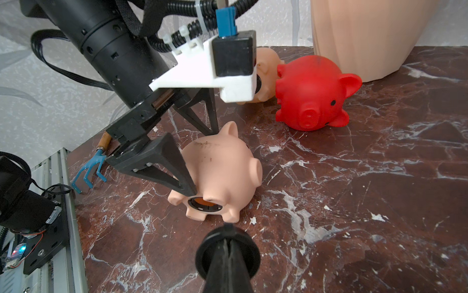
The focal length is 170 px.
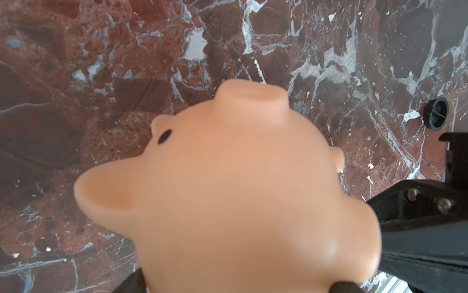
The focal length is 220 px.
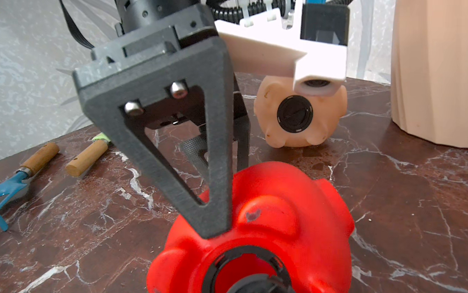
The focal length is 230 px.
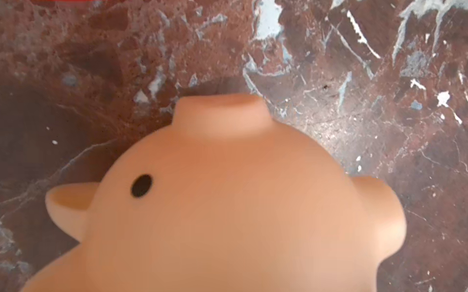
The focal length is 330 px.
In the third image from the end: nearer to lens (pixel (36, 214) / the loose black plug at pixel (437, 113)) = pixel (36, 214)
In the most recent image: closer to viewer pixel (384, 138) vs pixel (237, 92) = pixel (237, 92)
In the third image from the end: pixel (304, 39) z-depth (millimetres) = 181
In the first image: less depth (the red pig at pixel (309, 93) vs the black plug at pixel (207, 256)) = black plug
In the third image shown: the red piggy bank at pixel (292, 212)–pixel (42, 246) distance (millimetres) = 315
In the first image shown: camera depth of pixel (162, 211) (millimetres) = 283
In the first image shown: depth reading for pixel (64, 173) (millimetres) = 449
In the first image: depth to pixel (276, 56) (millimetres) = 347
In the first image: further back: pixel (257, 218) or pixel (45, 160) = pixel (45, 160)
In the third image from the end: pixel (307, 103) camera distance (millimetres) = 190
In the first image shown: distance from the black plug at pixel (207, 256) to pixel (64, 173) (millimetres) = 581
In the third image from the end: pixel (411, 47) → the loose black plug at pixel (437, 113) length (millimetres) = 84
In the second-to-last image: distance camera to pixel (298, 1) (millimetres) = 149
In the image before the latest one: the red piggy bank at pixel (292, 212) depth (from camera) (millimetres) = 102
